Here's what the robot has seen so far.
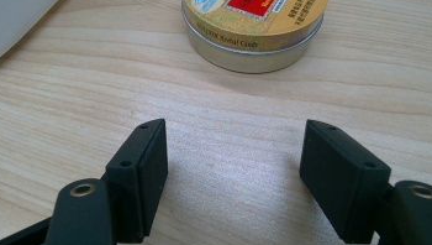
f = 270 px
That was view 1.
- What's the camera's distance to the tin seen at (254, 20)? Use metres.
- 0.118 m
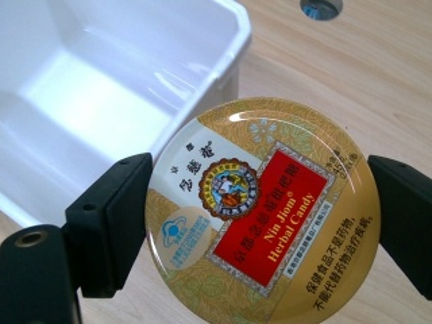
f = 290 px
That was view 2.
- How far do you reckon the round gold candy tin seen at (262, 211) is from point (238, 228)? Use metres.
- 0.008 m
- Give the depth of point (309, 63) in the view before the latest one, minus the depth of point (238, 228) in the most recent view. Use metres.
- 0.060 m
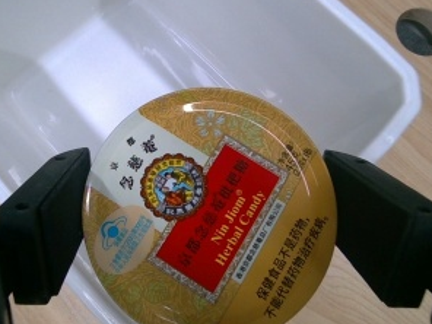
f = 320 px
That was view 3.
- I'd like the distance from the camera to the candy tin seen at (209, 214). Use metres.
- 0.081 m
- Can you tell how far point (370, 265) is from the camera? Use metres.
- 0.081 m
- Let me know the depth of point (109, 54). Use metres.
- 0.273 m
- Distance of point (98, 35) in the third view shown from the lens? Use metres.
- 0.275 m
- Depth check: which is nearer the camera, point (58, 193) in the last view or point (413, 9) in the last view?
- point (58, 193) in the last view
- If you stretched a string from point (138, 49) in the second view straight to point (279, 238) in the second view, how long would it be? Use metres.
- 0.303 m
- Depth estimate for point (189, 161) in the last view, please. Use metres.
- 0.081 m
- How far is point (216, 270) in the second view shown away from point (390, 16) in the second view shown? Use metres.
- 0.367 m
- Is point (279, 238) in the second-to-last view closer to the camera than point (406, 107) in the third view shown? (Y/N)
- Y
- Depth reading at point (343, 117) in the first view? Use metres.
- 0.121 m
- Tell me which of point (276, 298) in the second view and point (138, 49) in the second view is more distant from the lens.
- point (138, 49) in the second view
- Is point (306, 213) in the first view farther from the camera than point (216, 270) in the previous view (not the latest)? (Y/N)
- Y
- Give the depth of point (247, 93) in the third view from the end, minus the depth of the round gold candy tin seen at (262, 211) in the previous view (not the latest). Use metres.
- 0.050 m
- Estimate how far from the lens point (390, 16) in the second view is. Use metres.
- 0.318 m
